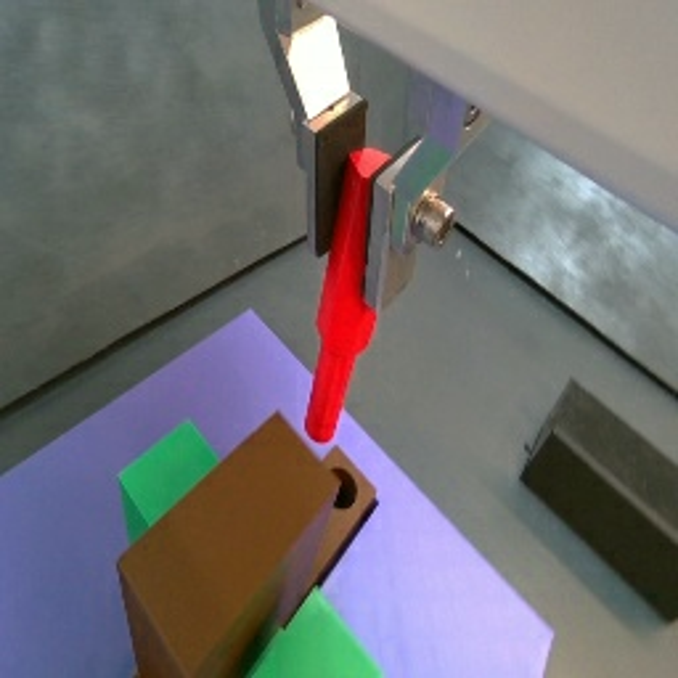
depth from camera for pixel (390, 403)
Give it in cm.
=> Approximately 34.8 cm.
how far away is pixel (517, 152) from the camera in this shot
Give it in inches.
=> Approximately 21.1 in.
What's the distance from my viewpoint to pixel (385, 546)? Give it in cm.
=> Approximately 21.5 cm.
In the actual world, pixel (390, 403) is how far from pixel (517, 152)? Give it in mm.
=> Approximately 351 mm.
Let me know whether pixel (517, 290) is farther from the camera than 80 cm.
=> No.
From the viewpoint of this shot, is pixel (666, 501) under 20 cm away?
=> No.
